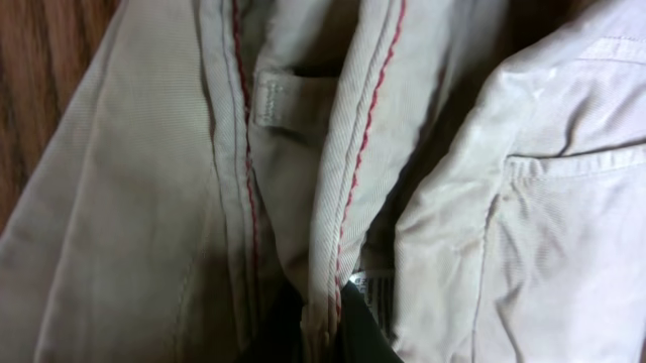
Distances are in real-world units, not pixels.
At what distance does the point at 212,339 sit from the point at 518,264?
0.120m

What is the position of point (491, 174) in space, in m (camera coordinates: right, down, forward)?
(0.063, -0.003, 0.123)

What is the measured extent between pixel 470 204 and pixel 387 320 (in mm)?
53

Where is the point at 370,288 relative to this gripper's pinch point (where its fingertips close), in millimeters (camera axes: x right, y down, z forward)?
(17, 4, 20)

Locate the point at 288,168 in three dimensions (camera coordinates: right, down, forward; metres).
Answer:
(-0.011, -0.004, 0.100)

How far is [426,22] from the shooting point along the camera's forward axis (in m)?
0.104

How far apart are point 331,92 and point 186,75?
43mm

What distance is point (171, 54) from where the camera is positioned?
0.311ft

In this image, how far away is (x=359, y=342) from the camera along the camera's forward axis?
61 millimetres

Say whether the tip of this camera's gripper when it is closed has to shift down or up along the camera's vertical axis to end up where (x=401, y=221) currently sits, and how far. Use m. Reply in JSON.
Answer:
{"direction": "up", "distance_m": 0.020}

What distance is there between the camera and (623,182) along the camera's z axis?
146 mm

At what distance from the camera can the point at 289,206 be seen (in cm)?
9.9

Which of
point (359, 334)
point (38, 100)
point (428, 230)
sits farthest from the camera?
point (428, 230)

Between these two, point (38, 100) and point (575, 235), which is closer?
point (38, 100)

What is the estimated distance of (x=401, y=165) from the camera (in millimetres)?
112

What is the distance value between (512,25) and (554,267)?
101 millimetres

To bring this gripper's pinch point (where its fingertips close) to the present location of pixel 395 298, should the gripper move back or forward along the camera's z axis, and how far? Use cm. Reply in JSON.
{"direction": "forward", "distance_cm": 2.2}

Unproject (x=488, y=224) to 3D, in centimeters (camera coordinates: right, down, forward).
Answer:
(6.3, 1.6, 12.6)

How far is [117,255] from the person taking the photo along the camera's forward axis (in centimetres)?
9.9

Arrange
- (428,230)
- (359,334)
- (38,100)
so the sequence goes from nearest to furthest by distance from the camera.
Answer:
1. (359,334)
2. (38,100)
3. (428,230)

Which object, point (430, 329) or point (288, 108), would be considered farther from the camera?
point (430, 329)

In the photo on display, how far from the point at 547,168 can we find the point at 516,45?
51 mm

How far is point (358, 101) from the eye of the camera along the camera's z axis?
0.095 metres

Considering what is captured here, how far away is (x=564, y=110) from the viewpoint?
0.135m

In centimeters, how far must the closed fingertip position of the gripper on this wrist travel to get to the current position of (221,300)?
3.3

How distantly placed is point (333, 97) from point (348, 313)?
0.060m
